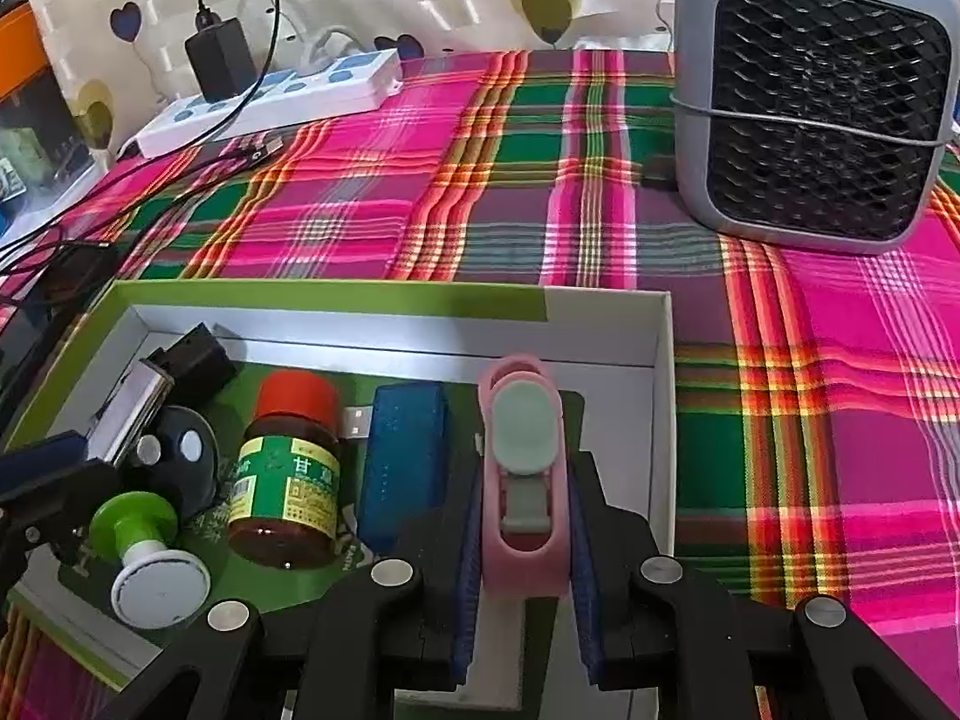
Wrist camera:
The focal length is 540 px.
Q1. Would the grey fan heater take up less of the picture if it were relocated to the pink clip's position?
(a) yes
(b) no
A1. b

Q2. Which way should the plaid cloth at x=907, y=435 slide to reach the farther side edge of the photo, right or left?
(a) left
(b) right
A2. a

Q3. If the two objects were actually the same size, which would look smaller in the image, the grey fan heater or the pink clip?
(a) the pink clip
(b) the grey fan heater
A3. b

Q4. Loading items starting from the right side of the image, is the pink clip loaded after or before the grey fan heater?
(a) after
(b) before
A4. a

Q5. To centre the grey fan heater in a zoomed-in view, which direction should the view window pan, right or left?
(a) left
(b) right
A5. b

Q6. Would the part of the plaid cloth at x=907, y=435 be in the half of this photo touching the neighbouring image if the neighbour went on the left?
(a) yes
(b) no
A6. b

